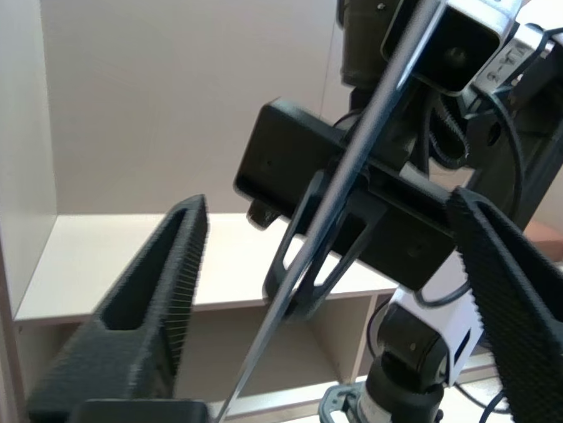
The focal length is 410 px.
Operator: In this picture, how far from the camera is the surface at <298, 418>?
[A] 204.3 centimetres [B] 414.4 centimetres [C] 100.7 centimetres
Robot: [C]
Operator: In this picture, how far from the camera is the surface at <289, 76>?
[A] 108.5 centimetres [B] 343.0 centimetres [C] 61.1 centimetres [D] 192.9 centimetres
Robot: [A]
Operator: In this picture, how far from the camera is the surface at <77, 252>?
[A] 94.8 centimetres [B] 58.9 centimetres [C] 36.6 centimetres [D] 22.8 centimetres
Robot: [A]
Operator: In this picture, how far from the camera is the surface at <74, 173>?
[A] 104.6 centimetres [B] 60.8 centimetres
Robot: [A]
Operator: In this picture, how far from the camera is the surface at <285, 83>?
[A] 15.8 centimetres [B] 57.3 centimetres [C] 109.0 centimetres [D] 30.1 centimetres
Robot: [C]
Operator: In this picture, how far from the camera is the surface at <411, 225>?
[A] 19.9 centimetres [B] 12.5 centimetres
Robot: [A]
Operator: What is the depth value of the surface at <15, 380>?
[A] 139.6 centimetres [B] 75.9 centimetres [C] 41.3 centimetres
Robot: [B]
